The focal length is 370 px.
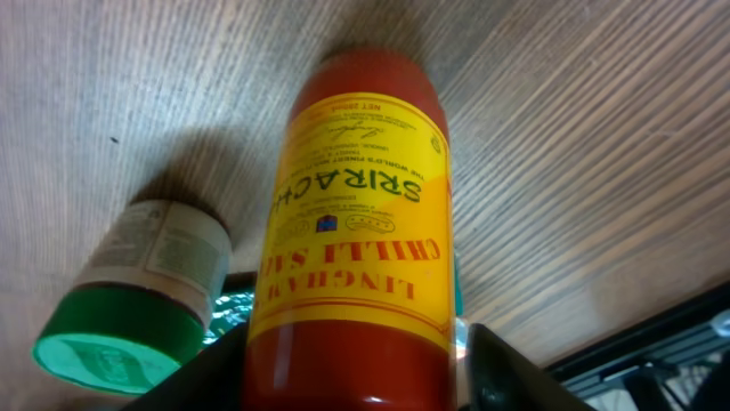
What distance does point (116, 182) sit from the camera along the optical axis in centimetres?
20.2

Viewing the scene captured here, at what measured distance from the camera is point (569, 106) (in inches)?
6.73

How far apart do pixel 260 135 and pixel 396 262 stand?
0.124 meters

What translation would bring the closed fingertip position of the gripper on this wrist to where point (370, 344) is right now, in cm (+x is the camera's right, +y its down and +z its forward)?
(0.2, -0.8, -2.3)

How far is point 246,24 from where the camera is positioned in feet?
0.483

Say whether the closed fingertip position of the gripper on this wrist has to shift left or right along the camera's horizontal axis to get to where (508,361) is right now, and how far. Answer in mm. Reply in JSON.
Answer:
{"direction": "right", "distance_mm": 28}

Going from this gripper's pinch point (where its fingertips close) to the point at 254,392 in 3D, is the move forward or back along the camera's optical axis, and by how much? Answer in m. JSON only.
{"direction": "back", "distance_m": 0.021}

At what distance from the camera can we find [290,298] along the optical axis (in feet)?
0.259

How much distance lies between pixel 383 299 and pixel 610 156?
174 mm

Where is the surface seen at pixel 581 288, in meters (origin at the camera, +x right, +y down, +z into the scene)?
(0.161, 0.061, 0.269)

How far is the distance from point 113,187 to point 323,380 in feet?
0.636

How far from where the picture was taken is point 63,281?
0.865ft

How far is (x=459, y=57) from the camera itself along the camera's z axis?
15.6 cm

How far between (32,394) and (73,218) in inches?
12.96

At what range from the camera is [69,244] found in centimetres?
23.7

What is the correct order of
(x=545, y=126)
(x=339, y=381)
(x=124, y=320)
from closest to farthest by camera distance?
(x=339, y=381) → (x=124, y=320) → (x=545, y=126)

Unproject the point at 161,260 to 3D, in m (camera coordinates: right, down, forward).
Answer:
(-0.096, 0.027, 0.176)

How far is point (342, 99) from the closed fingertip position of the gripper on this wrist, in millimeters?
66

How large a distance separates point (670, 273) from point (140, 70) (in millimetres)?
345

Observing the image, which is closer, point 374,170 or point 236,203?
point 374,170

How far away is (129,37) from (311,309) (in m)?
0.145

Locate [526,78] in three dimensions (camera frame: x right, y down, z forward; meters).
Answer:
(0.073, -0.056, 0.162)

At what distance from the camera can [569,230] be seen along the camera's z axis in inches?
8.94

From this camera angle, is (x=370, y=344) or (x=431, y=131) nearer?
(x=370, y=344)

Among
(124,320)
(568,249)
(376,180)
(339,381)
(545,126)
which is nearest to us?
(339,381)

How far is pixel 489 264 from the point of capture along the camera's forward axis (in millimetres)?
250

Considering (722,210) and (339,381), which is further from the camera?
(722,210)
